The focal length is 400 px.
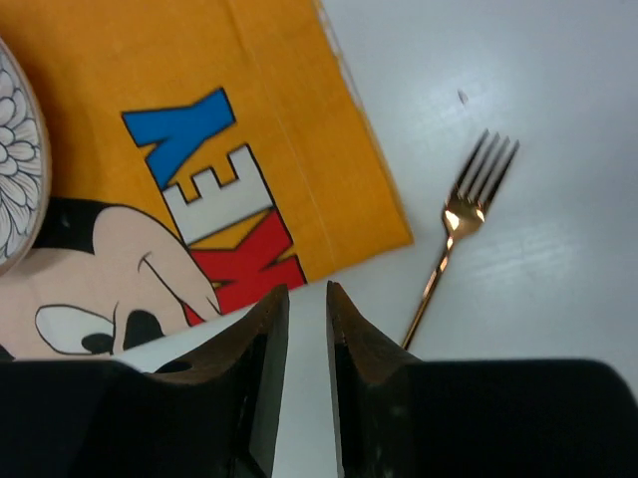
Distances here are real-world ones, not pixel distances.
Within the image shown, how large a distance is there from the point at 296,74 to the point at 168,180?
11.0cm

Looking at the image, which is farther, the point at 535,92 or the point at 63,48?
the point at 63,48

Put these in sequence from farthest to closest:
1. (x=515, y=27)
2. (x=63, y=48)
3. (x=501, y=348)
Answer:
(x=63, y=48)
(x=501, y=348)
(x=515, y=27)

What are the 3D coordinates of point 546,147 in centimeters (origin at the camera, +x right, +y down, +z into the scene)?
(12.3, -5.1, 21.4)

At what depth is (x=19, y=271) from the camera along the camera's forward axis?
1.007 feet

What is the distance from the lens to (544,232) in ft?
0.724

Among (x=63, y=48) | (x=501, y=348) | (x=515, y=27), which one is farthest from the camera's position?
(x=63, y=48)

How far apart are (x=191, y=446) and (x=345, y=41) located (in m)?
0.229

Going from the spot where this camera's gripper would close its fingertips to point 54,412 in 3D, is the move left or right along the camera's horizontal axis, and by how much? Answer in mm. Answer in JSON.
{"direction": "left", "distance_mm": 16}

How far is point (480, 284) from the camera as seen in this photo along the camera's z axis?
0.233 metres

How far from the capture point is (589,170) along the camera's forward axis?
8.30 inches

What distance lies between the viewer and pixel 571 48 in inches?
8.00

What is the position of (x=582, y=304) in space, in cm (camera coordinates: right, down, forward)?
(14.9, 3.6, 22.3)

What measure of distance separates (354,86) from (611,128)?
0.458ft

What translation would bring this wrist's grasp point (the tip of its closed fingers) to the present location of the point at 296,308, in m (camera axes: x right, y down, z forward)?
(-0.011, 0.025, 0.112)

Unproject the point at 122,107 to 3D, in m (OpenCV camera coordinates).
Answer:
(-0.134, -0.091, 0.263)

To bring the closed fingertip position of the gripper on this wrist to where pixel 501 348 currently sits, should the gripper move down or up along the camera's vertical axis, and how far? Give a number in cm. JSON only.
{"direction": "down", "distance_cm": 4.5}

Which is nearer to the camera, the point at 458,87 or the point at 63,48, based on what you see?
the point at 458,87

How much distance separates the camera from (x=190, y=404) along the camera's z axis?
1.79 inches

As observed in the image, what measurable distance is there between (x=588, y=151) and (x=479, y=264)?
8.3 cm

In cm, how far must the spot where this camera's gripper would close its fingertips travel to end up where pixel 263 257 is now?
11.4

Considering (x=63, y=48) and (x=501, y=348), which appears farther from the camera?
(x=63, y=48)

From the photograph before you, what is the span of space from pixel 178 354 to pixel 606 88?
1.029 feet

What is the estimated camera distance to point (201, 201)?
0.261m

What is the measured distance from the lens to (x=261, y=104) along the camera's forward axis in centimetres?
24.2

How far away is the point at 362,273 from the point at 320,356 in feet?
0.213

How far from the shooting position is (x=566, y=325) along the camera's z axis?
0.226 m
